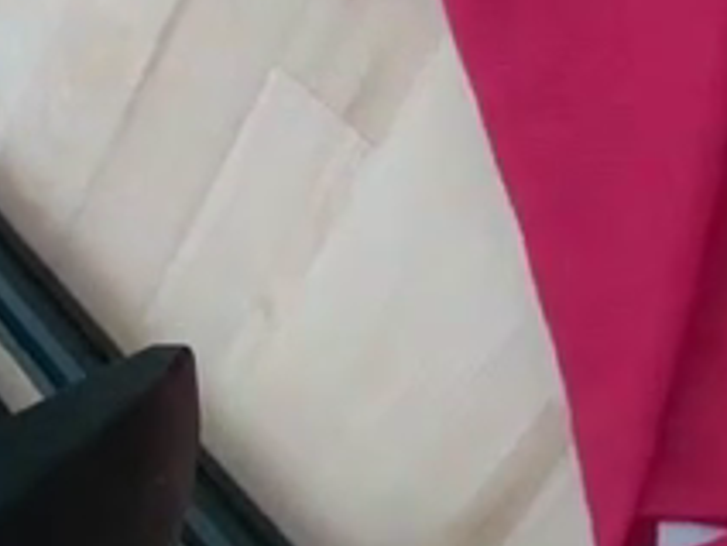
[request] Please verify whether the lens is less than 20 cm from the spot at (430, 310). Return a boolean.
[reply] false
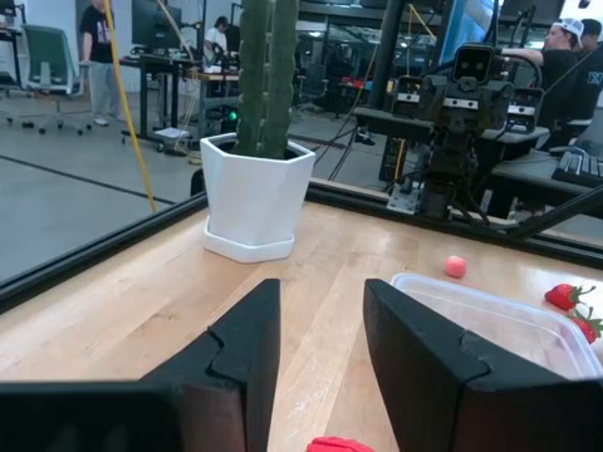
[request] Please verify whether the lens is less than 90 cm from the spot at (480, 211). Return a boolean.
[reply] true
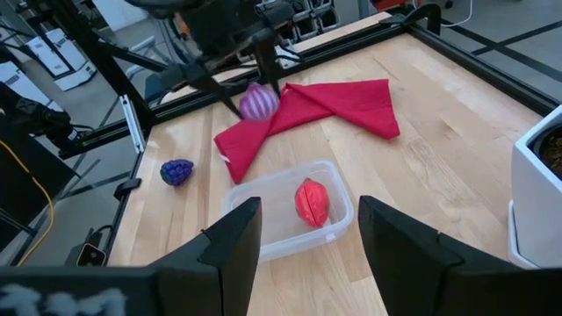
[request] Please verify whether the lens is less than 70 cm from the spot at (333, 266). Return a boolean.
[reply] true
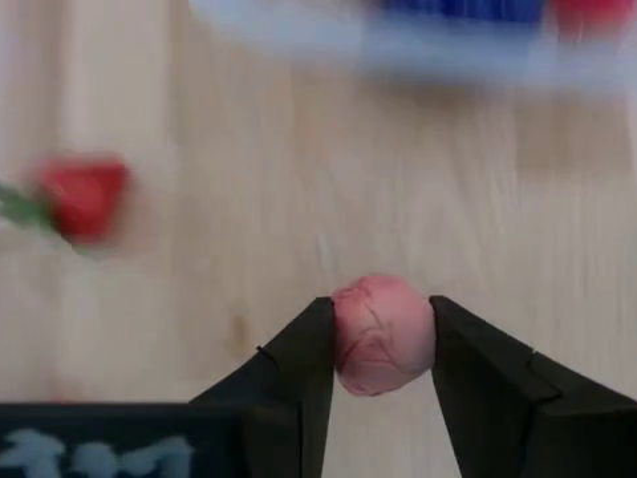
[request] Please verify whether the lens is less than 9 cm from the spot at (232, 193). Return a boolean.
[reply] false
